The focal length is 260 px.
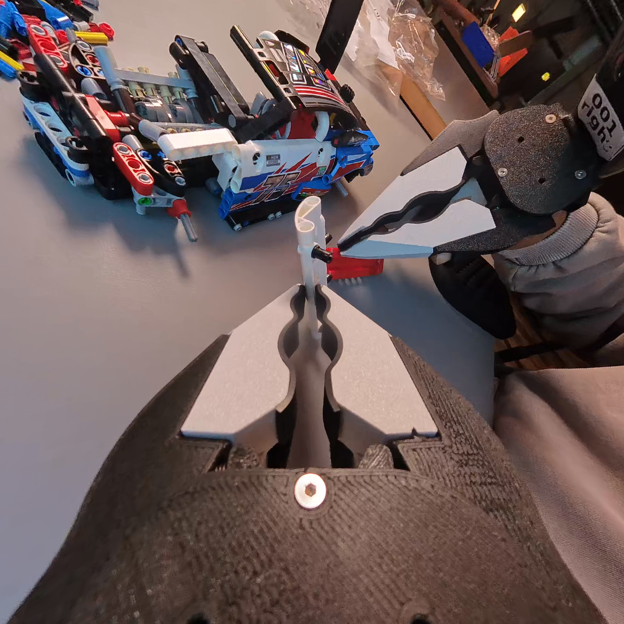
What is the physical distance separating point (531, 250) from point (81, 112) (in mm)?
342

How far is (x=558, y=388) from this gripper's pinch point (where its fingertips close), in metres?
0.265

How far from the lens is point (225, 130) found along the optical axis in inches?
5.50

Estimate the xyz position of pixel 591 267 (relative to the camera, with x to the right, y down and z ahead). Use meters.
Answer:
(0.271, -0.043, 0.253)

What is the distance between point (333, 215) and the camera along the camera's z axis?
0.249 m

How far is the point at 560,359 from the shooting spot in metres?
0.599

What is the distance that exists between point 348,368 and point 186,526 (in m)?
0.054

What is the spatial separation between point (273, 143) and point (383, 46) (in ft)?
1.473

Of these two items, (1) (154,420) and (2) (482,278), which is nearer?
(1) (154,420)

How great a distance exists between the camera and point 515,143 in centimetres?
16.8

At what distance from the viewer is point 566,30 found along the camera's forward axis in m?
1.879

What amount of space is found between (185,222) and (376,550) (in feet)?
0.501

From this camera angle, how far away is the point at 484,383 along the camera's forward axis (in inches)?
11.72

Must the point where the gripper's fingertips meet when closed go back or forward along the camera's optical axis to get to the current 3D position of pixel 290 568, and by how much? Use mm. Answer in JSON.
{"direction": "back", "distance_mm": 112}

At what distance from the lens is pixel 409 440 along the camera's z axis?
0.063 m

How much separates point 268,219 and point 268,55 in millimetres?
91

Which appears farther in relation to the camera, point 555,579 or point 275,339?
point 275,339

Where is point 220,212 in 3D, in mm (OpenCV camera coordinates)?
(-60, -65, 172)

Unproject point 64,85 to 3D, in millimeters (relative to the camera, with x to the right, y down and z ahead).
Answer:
(-104, -95, 110)

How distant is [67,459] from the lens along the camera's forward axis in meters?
0.095

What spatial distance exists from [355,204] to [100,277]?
235 mm

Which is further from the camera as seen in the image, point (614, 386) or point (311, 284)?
point (614, 386)

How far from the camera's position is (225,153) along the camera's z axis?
5.84 inches

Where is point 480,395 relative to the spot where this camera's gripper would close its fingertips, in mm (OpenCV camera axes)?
(183, 105, 132)

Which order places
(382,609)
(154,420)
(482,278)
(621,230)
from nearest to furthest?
1. (382,609)
2. (154,420)
3. (621,230)
4. (482,278)

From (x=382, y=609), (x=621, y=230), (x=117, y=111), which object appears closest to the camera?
(x=382, y=609)

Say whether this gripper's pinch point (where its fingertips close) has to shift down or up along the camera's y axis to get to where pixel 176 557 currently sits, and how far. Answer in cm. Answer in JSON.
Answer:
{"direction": "down", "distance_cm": 5.4}
